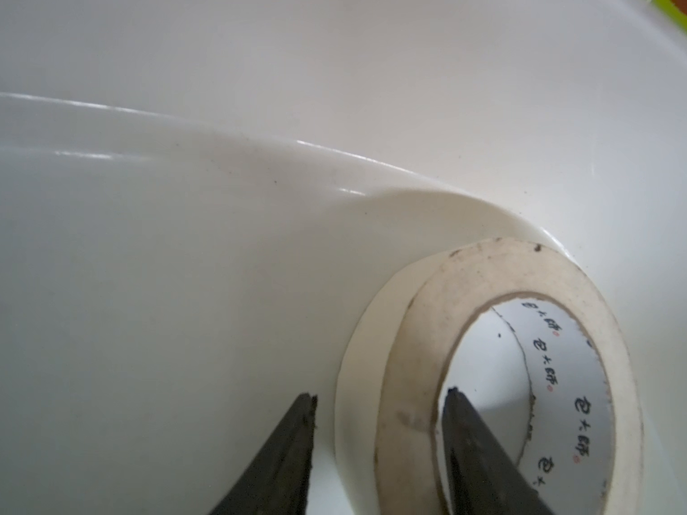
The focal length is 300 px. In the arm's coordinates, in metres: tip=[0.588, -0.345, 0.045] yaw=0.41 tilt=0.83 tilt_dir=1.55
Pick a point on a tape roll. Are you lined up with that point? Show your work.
Tape roll: pixel (466, 306)
Going straight down, the gripper lands at: (383, 411)
Gap right in the picture ≈ 0.021 m
Gap up in the picture ≈ 0.030 m
Picture right, in the arm's axes = (cos(yaw), sin(yaw)) = (cos(0.41), sin(0.41)) = (0.917, 0.399)
Picture up, in the arm's axes = (-sin(yaw), cos(yaw)) = (-0.399, 0.917)
Move = gap right × picture right + gap up × picture up = 0.021 × (0.917, 0.399) + 0.030 × (-0.399, 0.917) = (0.007, 0.036) m
Goal = tip + move = (0.588, -0.345) + (0.007, 0.036) = (0.595, -0.309) m
Length of the move = √(0.007² + 0.036²) = 0.037 m
Lined up (within 0.02 m)? 0.037 ≥ 0.02, so no
